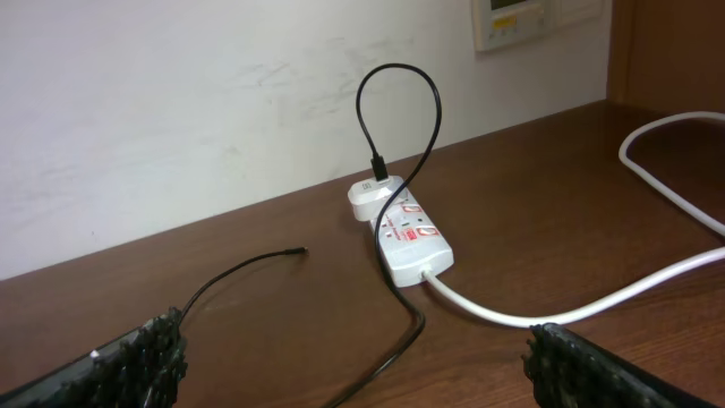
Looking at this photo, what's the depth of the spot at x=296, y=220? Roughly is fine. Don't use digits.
Twenty-one inches.
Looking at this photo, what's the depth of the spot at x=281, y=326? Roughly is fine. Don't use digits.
Fourteen inches.
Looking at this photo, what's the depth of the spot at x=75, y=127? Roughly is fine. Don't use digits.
Twenty-one inches.
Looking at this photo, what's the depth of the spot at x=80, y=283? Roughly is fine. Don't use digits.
Twenty-one inches.
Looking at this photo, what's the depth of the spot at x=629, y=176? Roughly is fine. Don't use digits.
Seventeen inches.
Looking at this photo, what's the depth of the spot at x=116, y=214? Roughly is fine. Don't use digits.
Twenty-three inches.
